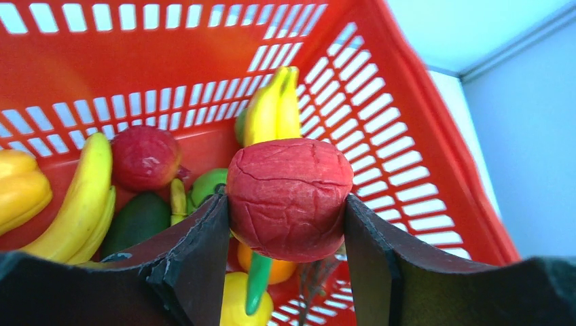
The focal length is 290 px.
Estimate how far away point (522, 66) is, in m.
0.648
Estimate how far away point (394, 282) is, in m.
0.072
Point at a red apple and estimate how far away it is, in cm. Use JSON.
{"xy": [289, 197], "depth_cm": 12.3}
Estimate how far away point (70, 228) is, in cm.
25.0
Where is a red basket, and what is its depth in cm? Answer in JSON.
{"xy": [421, 122], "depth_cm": 25.6}
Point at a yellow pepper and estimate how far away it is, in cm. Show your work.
Location: (21, 187)
Endpoints: (26, 153), (26, 221)
Size in the image = 221 − 153 = 68 px
Real size ≈ 6.4 cm
Distance = focal length × real size / size in the image = 290 × 6.4 / 68 = 27.3 cm
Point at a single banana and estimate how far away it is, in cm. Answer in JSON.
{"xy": [84, 197], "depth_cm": 26.6}
